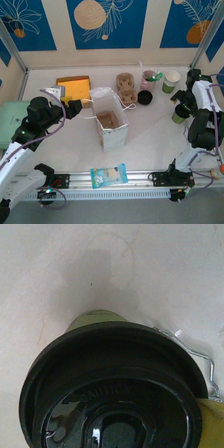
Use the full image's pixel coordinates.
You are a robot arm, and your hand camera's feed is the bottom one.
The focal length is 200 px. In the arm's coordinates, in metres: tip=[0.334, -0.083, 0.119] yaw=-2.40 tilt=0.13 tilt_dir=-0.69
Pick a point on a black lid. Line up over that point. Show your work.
Black lid: pixel (114, 391)
Where the gripper would land: (91, 406)
Gap right in the picture ~ 0.009 m
Gap up in the picture ~ 0.017 m
Picture right, in the arm's axes = (cos(yaw), sin(yaw)) = (cos(-2.40), sin(-2.40)) = (-0.737, -0.675)
Picture up, in the arm's axes = (-sin(yaw), cos(yaw)) = (0.675, -0.737)
Move = gap right * picture right + gap up * picture up = 0.009 * (-0.737, -0.675) + 0.017 * (0.675, -0.737) = (0.005, -0.019) m
Target = tip + move = (0.334, -0.083) + (0.005, -0.019) = (0.339, -0.102) m
Length of the move = sqrt(0.005**2 + (-0.019)**2) = 0.01965 m
Already lined up (within 0.02 m)? 0.01965 < 0.02, so yes
